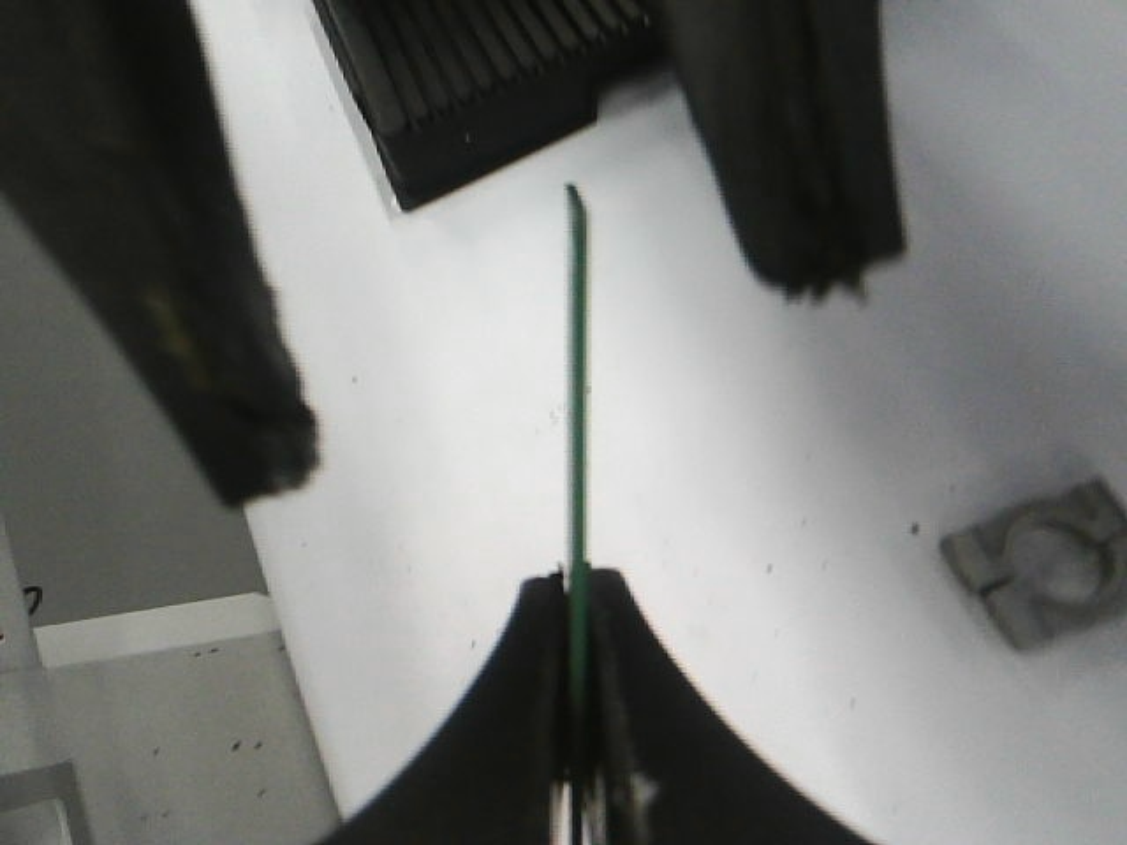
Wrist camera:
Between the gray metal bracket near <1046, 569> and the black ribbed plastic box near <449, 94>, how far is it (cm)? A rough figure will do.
27 cm
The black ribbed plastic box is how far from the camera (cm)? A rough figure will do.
34 cm
